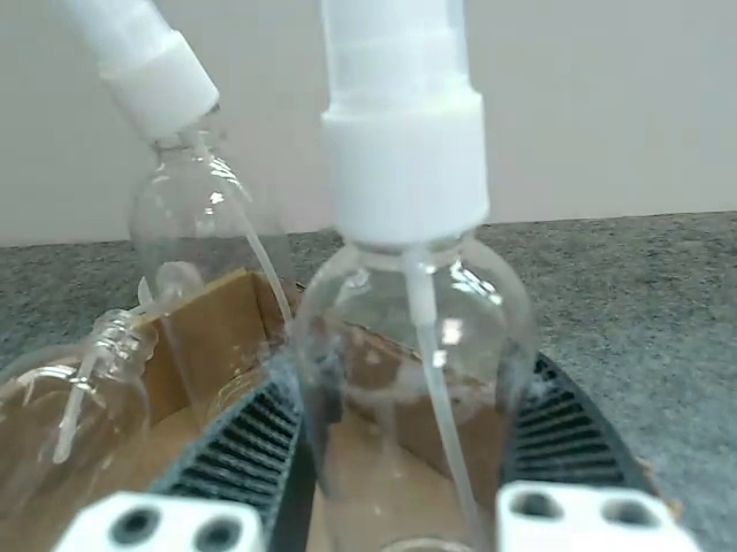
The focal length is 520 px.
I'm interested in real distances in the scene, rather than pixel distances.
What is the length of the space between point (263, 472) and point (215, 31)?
0.770 feet

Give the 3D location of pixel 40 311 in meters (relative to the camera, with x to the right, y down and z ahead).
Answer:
(-0.163, 0.017, 0.260)

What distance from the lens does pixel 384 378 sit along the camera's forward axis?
0.083m

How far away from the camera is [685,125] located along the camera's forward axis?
0.267 meters

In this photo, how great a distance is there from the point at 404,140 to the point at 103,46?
0.258 ft

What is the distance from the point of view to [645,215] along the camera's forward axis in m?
0.288

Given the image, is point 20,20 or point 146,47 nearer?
point 146,47

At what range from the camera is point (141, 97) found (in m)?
0.114

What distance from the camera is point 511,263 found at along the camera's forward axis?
10.22 inches

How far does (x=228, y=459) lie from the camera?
8.6 centimetres

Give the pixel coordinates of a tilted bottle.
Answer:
(196, 230)

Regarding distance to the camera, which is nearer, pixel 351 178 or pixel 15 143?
pixel 351 178

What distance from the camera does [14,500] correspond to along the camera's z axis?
0.141 metres

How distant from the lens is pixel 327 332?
8.4 cm

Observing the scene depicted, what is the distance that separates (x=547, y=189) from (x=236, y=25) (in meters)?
0.182

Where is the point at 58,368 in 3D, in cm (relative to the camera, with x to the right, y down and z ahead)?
(-8.2, 2.5, 13.9)

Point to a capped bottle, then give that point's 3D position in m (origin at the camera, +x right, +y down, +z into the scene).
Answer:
(402, 334), at (0.005, 0.009, 0.080)

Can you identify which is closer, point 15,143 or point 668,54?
point 668,54

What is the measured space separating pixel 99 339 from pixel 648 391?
7.10 inches
